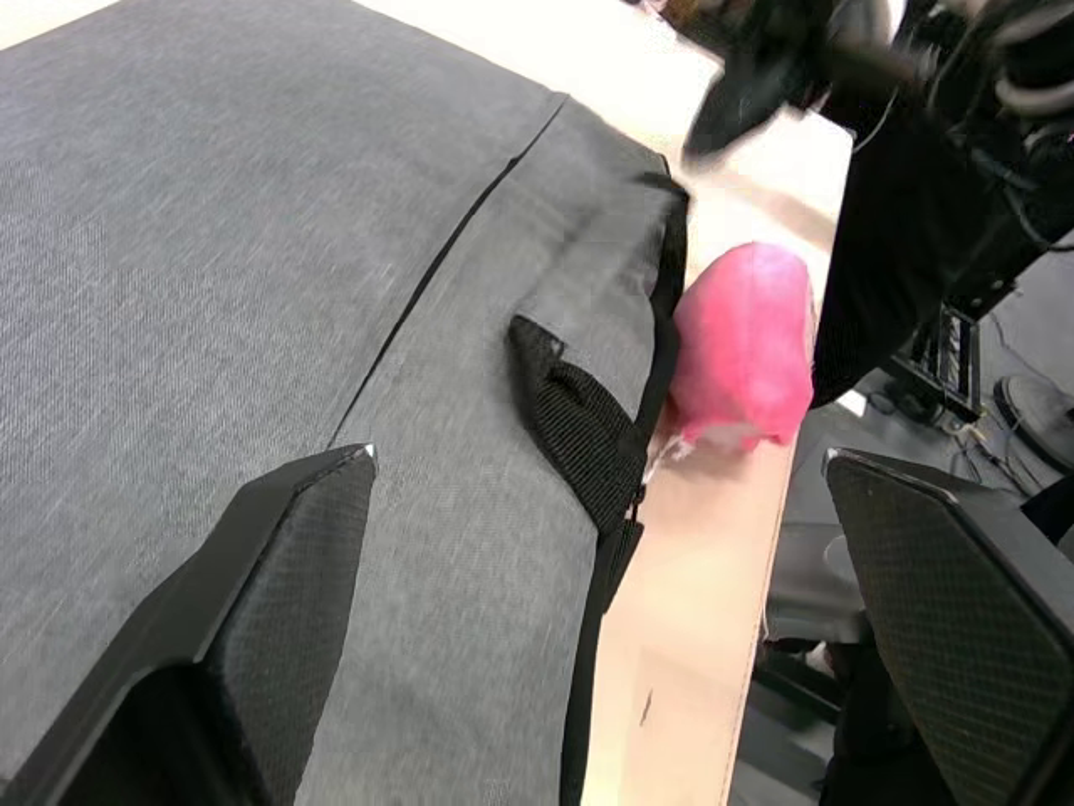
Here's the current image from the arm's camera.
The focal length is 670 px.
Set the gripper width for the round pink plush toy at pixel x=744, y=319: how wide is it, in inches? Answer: 2 inches
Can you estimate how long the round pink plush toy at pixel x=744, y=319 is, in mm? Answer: 89 millimetres
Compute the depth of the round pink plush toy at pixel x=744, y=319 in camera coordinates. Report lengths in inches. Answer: 11 inches
